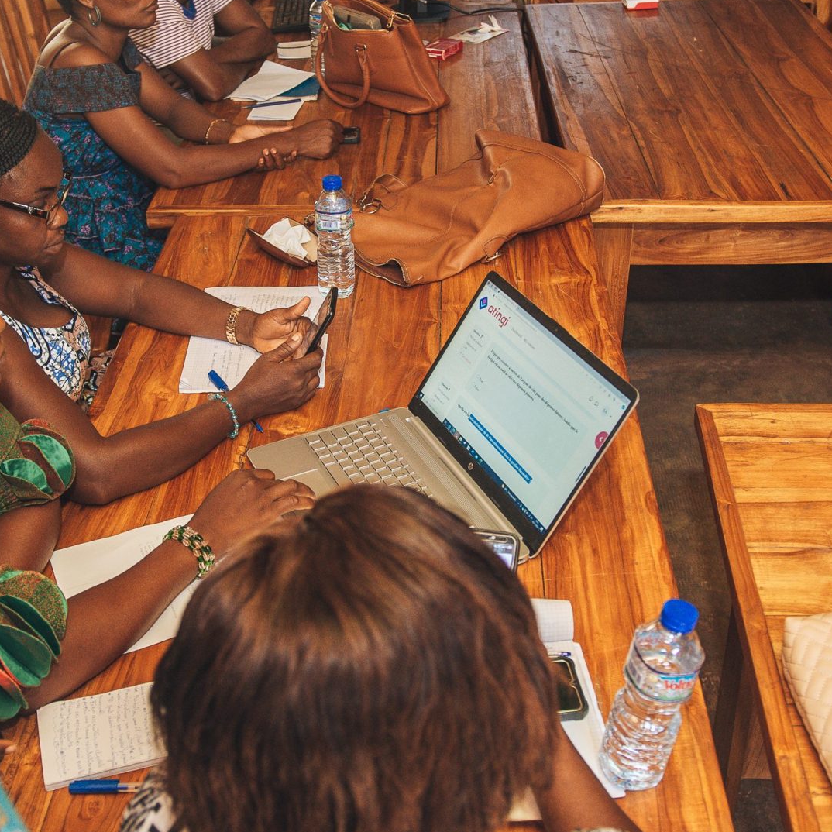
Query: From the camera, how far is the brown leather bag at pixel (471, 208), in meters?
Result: 2.33 metres
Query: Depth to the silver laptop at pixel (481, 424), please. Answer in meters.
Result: 1.79 metres
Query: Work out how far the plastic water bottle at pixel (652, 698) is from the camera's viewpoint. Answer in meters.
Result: 1.43 metres
